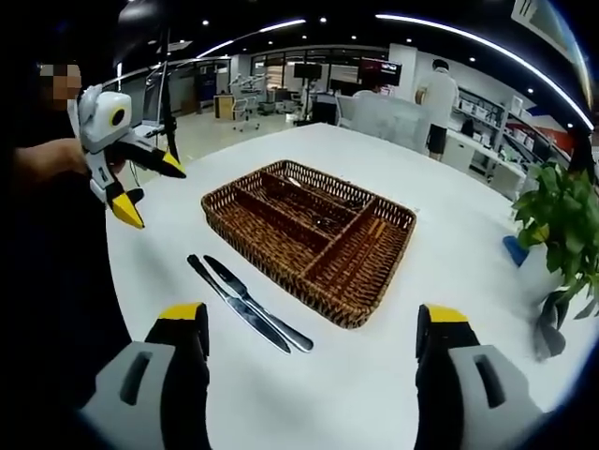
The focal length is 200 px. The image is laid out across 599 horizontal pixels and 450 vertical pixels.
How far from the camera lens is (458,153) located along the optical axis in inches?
79.68

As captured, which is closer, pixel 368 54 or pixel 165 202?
pixel 165 202

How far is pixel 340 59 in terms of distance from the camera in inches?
154.95

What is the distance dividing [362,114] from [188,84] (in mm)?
6136

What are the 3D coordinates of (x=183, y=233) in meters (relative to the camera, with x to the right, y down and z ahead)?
(-0.254, 0.031, 0.339)

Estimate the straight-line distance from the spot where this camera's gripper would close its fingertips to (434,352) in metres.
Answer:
0.082

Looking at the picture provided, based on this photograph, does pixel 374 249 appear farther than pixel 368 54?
No

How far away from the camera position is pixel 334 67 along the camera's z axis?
4.081 meters

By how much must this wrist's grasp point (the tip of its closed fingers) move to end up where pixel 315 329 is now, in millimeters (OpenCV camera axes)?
(-4, 92, 107)

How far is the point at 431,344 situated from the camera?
61mm

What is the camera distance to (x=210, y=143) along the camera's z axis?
2916 mm

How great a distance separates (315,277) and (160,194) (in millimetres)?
485

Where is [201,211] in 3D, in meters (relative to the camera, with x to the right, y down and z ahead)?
(-0.244, -0.016, 0.397)

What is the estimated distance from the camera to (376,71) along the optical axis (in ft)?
7.339

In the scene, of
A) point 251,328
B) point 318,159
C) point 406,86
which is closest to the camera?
point 251,328

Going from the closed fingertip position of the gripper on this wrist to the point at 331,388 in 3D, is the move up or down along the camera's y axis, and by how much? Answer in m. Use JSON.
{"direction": "down", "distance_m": 0.145}

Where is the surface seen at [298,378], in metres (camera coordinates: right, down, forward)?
(-0.015, 0.188, 0.177)

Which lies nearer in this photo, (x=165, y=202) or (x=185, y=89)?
(x=165, y=202)

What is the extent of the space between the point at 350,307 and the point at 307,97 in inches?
180.27

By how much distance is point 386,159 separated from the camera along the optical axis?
0.723 meters

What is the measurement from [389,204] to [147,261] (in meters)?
0.494

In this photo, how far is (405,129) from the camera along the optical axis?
0.906 metres

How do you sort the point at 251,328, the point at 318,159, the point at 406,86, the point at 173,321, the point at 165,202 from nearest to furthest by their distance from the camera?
the point at 173,321
the point at 251,328
the point at 165,202
the point at 318,159
the point at 406,86

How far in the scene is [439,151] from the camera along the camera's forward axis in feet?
6.666

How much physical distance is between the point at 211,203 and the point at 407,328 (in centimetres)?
41.6

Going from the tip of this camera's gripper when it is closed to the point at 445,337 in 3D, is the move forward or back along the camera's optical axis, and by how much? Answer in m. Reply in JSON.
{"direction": "back", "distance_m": 0.067}

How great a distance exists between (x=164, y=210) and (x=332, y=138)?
773 millimetres
